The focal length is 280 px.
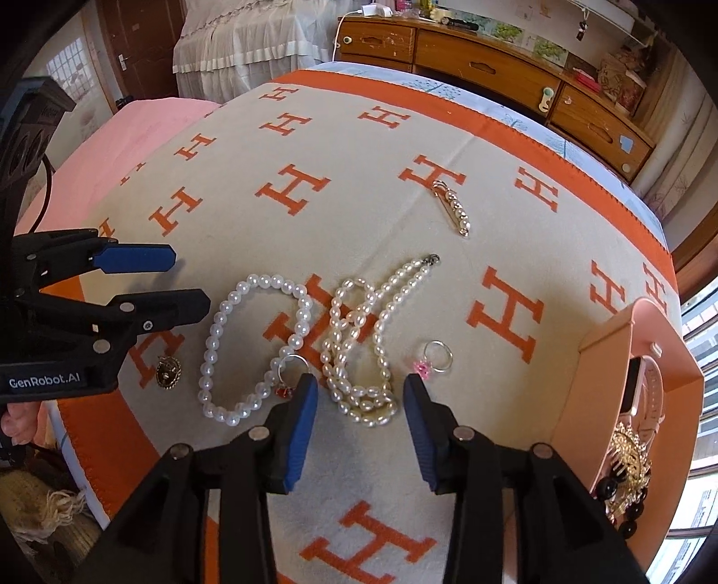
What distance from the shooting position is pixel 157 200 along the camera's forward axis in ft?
0.63

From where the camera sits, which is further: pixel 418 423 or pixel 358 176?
pixel 358 176

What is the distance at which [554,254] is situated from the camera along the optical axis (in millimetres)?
165

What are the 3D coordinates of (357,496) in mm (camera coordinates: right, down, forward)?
(-1, 86, 105)

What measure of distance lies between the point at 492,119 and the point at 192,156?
35.7 centimetres

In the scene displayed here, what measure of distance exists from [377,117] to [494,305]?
0.756 feet

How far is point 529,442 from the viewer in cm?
11.3

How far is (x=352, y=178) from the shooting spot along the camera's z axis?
0.19 metres

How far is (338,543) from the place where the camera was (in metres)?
0.09

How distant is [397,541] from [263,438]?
8.7 centimetres

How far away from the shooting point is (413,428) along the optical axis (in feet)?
0.33

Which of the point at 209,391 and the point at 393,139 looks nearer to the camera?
the point at 209,391

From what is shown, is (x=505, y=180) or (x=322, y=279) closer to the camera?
(x=322, y=279)

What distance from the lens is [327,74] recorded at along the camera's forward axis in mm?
318

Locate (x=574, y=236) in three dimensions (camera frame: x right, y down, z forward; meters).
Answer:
(0.183, -0.063, 0.175)

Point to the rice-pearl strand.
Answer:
(359, 341)

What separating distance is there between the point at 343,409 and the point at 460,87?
3.353 feet

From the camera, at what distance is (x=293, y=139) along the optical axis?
220 millimetres
